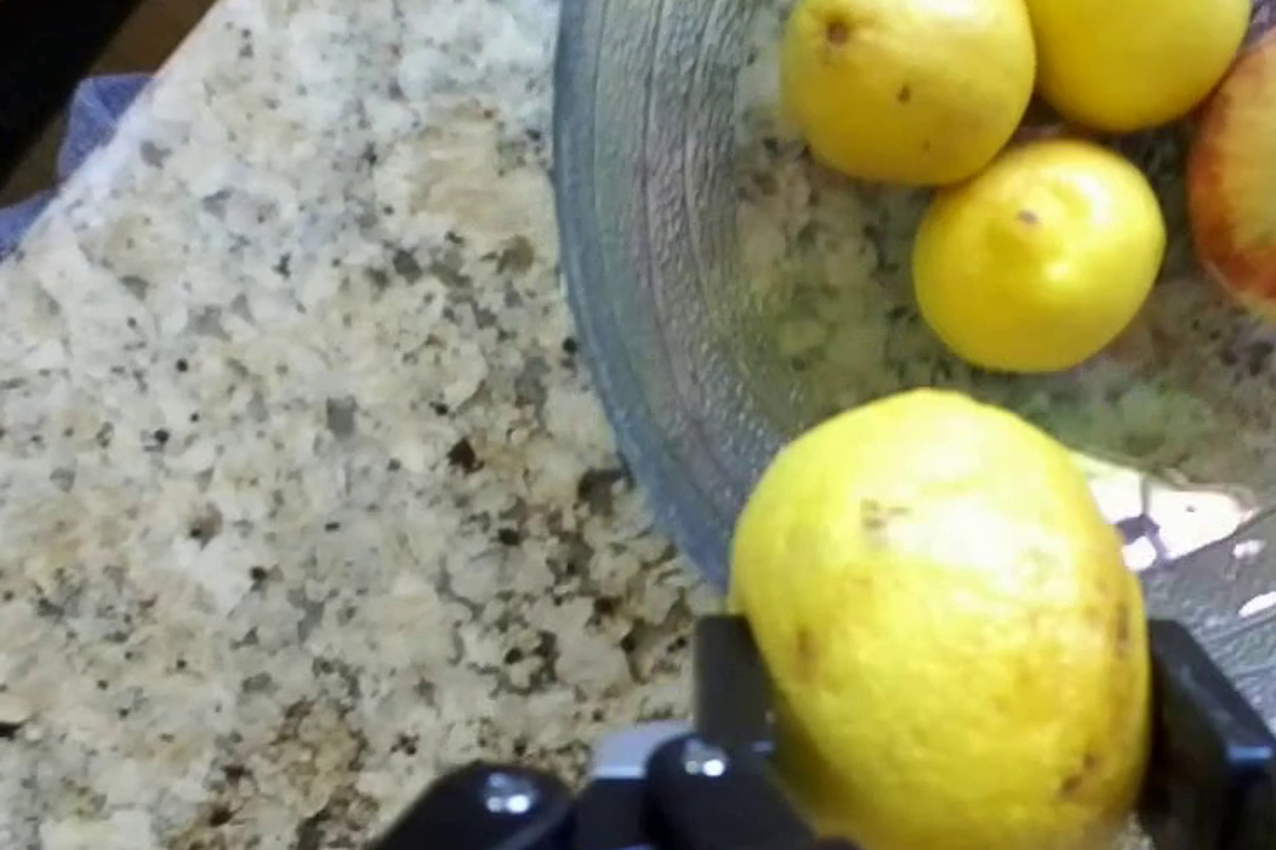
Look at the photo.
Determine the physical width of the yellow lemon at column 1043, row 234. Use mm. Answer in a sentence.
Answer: To grasp the yellow lemon at column 1043, row 234, the gripper must open about 62mm.
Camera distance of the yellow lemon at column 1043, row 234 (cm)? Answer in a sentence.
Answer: The yellow lemon at column 1043, row 234 is at a depth of 30.9cm.
